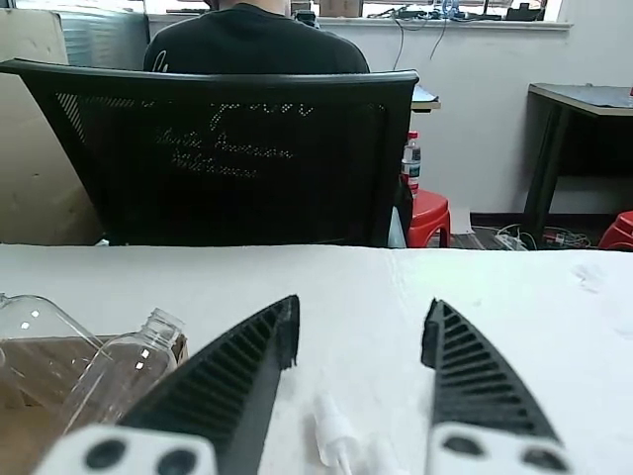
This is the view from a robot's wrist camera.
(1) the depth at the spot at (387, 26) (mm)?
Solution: The z-distance from the camera to the spot at (387, 26) is 2155 mm.
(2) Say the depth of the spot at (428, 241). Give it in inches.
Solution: The spot at (428, 241) appears at a camera distance of 63.4 in.
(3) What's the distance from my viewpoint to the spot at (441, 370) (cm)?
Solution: The spot at (441, 370) appears at a camera distance of 10.1 cm.
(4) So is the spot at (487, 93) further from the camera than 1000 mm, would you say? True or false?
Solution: true
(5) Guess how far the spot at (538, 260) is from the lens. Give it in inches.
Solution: In camera coordinates, the spot at (538, 260) has a depth of 19.2 in.
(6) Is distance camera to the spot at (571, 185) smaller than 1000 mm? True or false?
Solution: false
